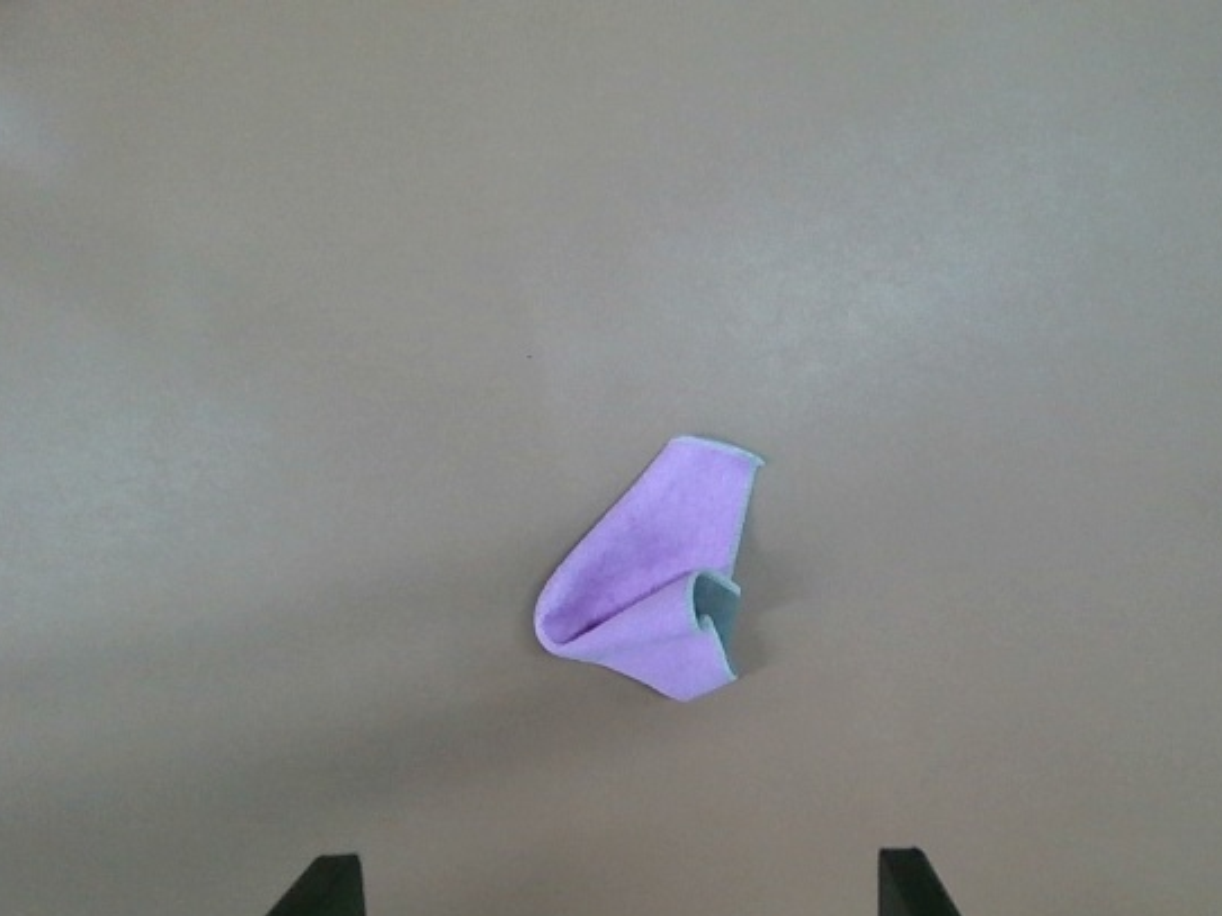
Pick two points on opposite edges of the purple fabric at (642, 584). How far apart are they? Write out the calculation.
Real size: about 14.0 cm
Opposite edges: (631, 677), (659, 456)
Apparent size = sqrt((659 - 631)^2 + (677 - 456)^2) = 223 px
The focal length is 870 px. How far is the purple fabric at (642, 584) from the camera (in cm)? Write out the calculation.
Depth = focal length * real size / apparent size = 870 * 14.0 / 223 = 54.6 cm
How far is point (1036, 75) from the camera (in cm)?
51.8
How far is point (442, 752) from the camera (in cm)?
59.0
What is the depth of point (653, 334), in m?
0.55
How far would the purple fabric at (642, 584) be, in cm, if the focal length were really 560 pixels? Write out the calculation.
Depth = focal length * real size / apparent size = 560 * 14.0 / 223 = 35.2 cm
